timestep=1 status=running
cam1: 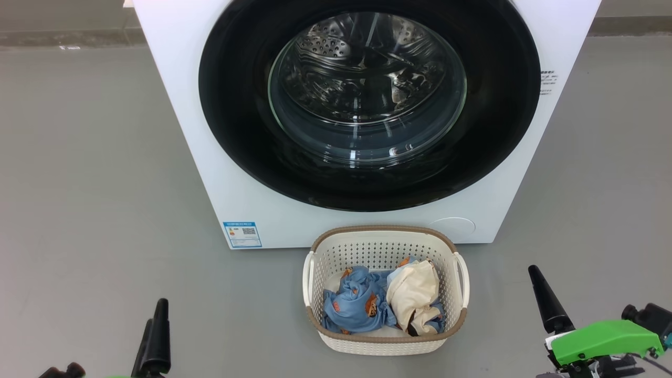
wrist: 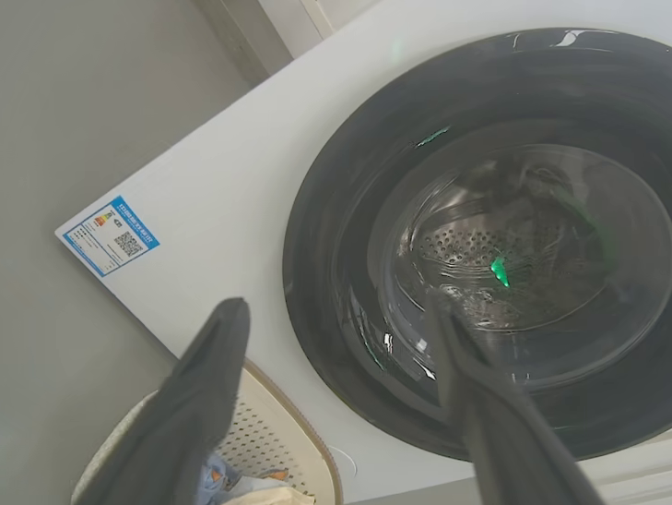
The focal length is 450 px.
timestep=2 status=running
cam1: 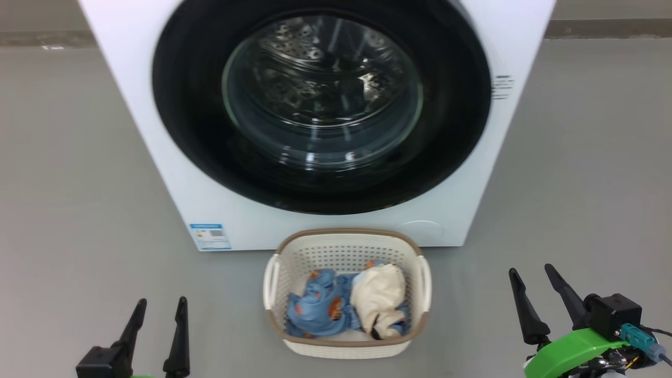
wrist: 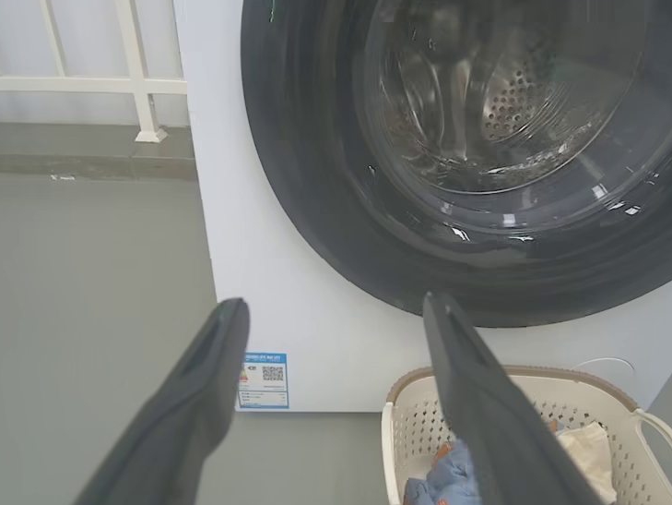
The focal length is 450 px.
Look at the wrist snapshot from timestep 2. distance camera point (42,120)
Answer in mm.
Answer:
1381 mm.
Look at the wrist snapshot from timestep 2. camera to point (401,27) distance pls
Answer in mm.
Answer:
388 mm.
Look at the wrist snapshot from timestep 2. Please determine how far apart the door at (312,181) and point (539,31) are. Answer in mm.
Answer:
252 mm.
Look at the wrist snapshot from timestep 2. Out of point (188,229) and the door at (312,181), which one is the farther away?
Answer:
Point (188,229).
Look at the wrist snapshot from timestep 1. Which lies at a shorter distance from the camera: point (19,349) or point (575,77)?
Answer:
Point (575,77).
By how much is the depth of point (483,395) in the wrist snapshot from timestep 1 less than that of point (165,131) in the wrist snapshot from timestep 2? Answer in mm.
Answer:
1282 mm.
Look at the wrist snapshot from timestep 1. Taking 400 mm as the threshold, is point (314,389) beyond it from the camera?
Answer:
Yes.
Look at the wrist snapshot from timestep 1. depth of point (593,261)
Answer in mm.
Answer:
487 mm.
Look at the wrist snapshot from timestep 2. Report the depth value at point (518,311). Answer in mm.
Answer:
478 mm.
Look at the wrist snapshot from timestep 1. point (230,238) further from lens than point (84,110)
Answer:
No.
